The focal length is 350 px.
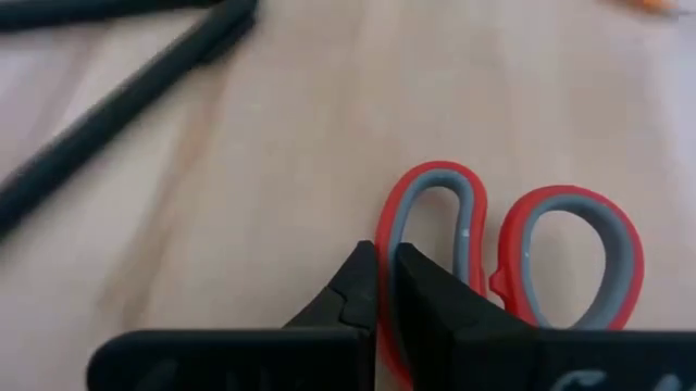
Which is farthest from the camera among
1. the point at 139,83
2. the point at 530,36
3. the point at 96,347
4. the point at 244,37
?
the point at 530,36

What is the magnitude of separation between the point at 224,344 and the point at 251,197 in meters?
0.09

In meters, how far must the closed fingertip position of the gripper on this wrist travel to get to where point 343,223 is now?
0.02

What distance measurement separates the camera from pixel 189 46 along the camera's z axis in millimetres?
127

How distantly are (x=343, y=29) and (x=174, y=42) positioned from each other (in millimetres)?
68

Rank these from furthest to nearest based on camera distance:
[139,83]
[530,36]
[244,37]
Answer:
[530,36] → [244,37] → [139,83]

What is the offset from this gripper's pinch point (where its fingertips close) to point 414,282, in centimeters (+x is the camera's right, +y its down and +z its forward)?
(0.4, 0.0, -3.2)

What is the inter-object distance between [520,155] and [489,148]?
0.041 ft

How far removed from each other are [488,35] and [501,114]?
1.73 inches

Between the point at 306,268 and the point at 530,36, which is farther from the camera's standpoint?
the point at 530,36

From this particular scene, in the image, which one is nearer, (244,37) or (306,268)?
(306,268)

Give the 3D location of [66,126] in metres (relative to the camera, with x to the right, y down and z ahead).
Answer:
(-0.095, -0.024, 0.117)

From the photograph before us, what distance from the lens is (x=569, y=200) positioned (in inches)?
4.17

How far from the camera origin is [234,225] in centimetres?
11.2

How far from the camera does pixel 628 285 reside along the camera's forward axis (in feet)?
0.32

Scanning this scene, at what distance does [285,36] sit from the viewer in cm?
14.4

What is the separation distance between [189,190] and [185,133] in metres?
0.02

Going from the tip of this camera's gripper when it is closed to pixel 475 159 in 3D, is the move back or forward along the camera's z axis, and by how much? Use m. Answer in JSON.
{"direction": "forward", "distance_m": 0.024}

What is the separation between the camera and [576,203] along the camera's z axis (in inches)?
4.17

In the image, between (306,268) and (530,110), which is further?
(530,110)

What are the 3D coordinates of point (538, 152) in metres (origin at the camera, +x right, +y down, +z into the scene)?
(0.075, -0.018, 0.138)

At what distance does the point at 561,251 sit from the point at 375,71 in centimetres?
9.7

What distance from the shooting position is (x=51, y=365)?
0.300 feet

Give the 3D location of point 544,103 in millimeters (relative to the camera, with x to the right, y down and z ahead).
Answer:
(83, -40, 149)

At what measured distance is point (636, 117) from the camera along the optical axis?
0.15 m

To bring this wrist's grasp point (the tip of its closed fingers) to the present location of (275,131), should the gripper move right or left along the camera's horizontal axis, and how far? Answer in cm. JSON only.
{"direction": "left", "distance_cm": 3.7}

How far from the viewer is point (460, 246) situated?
10.5 cm
